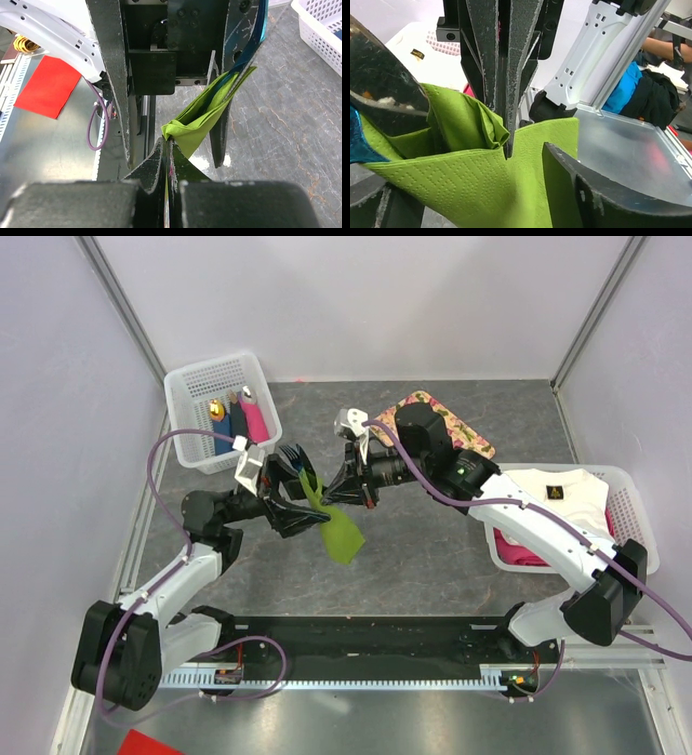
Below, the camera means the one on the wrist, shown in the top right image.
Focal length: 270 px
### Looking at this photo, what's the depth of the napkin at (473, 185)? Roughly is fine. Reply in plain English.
Roughly 11cm from the viewpoint.

